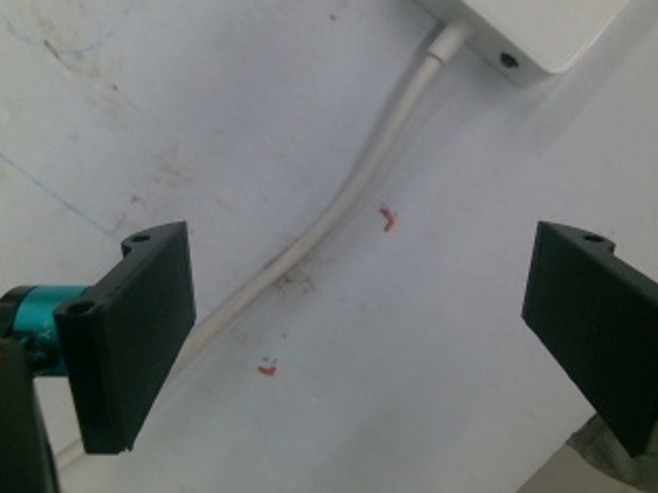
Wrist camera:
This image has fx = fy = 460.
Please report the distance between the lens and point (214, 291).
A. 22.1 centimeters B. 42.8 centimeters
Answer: A. 22.1 centimeters
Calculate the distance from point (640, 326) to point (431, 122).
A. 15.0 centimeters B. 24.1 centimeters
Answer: A. 15.0 centimeters
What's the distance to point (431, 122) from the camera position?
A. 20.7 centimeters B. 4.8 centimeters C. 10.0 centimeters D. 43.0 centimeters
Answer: A. 20.7 centimeters
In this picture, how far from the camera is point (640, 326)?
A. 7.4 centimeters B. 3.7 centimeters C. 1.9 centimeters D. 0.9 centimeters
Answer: A. 7.4 centimeters
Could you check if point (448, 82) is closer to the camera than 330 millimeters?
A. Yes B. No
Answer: A. Yes
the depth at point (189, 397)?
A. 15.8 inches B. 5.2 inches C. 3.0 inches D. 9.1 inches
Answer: D. 9.1 inches
